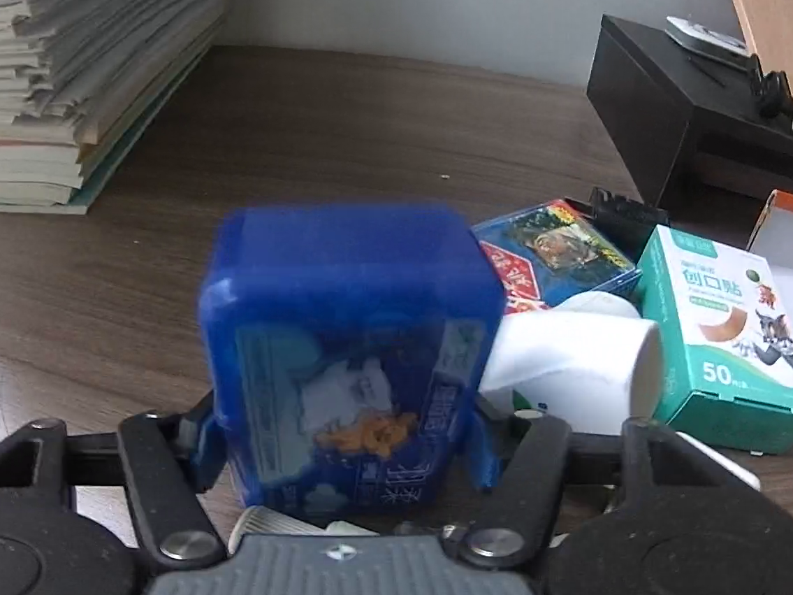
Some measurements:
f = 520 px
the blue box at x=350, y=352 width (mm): 55
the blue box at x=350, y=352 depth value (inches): 3.8
